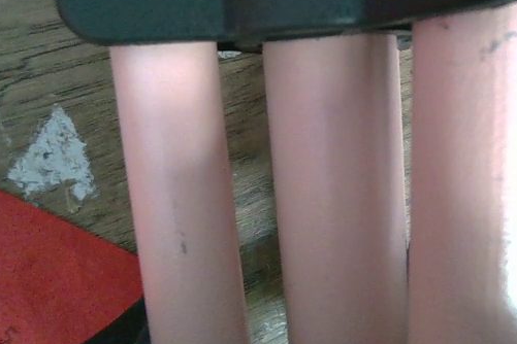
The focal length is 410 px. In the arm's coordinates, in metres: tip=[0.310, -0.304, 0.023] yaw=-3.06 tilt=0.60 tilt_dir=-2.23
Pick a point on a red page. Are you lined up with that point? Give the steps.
Red page: at (56, 283)
Spot straight below the gripper: (295, 250)
Offset right in the image ≈ -0.054 m
Offset up in the image ≈ 0.002 m
Image right, in the arm's axes = (cos(yaw), sin(yaw)) = (cos(-3.06), sin(-3.06)) = (-0.997, -0.082)
Image up, in the arm's axes = (-sin(yaw), cos(yaw)) = (0.082, -0.997)
Move = offset right · image right + offset up · image up = -0.054 · (-0.997, -0.082) + 0.002 · (0.082, -0.997) = (0.054, 0.002) m
Goal = tip + move = (0.310, -0.304) + (0.054, 0.002) = (0.364, -0.302) m
Length of the move = √(0.054² + 0.002²) = 0.054 m
Lined up (within 0.02 m)? 0.054 ≥ 0.02, so no
